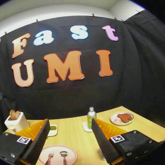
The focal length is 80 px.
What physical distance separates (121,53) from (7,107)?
145.4 cm

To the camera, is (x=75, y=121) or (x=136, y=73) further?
(x=136, y=73)

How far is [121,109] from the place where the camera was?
64.6cm

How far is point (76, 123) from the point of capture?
553 millimetres

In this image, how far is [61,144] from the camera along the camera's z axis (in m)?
0.313

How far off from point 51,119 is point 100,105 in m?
0.488

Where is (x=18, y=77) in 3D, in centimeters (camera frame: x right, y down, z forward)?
(-62.7, -7.2, 64.1)

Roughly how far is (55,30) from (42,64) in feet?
1.366

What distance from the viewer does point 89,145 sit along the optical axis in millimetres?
306

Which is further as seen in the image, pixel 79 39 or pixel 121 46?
pixel 121 46

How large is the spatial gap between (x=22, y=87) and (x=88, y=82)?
65.5 centimetres

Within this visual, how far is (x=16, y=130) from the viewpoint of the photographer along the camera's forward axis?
284mm

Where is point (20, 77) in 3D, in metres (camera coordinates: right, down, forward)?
(-0.599, -0.064, 0.647)

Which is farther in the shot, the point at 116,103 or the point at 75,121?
the point at 116,103

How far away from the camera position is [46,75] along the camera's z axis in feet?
2.246

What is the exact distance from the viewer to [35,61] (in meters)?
0.649

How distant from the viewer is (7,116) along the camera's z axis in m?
0.581
